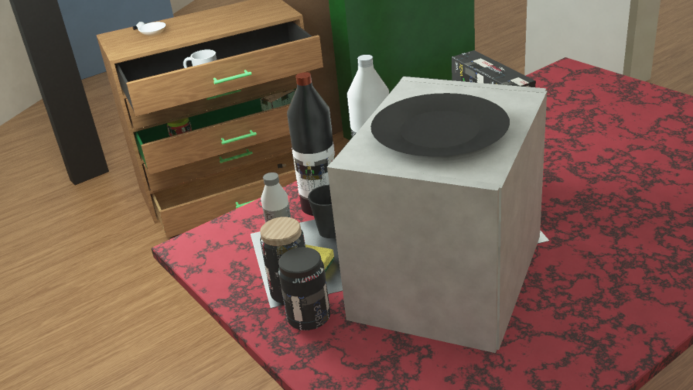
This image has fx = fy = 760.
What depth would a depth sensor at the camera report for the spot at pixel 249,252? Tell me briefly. Maybe 5.1 ft.
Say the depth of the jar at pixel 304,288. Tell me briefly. Looks like 4.2 ft.
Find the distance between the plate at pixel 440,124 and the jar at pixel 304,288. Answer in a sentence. My estimate is 1.2 ft.
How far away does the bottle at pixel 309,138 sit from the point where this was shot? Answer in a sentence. The depth is 5.1 ft.
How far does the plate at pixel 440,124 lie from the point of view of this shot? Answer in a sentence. The camera is 4.1 ft from the plate at pixel 440,124.
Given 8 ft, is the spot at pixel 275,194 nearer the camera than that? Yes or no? Yes
